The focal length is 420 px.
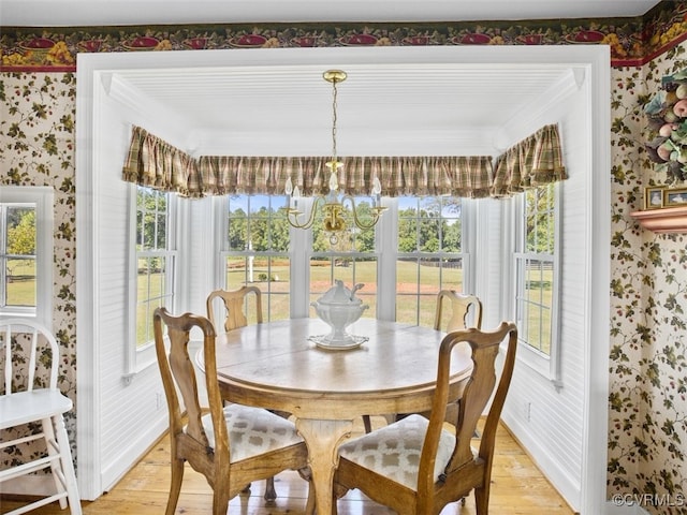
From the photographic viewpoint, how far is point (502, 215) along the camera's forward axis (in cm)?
351

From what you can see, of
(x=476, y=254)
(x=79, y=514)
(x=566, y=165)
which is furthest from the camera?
(x=476, y=254)

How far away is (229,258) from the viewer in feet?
12.4

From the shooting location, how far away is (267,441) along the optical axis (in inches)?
71.8

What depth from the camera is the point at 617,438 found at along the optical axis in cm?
214

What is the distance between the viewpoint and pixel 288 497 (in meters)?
2.36

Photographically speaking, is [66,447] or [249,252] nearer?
[66,447]

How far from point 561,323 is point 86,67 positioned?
120 inches

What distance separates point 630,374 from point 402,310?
72.8 inches

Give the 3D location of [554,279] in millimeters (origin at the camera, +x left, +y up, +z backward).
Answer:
(-1302, -136, -2574)

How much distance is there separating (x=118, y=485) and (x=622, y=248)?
3079 millimetres

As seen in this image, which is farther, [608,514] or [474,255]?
[474,255]

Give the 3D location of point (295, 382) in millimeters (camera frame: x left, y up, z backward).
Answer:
(193, -506, -1688)

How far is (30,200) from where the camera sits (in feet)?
7.46

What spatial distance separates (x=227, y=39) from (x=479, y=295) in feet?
8.85

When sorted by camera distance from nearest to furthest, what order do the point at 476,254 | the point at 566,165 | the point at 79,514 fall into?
1. the point at 79,514
2. the point at 566,165
3. the point at 476,254

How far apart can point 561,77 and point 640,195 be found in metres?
0.80

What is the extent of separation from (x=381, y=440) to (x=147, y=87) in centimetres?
246

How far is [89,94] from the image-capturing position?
2.25 metres

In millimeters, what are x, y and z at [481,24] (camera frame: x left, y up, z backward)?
(-703, 1190, -2125)

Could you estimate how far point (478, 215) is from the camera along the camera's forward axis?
3629 millimetres

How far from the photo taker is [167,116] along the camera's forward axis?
3.12 metres

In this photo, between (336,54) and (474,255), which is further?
(474,255)
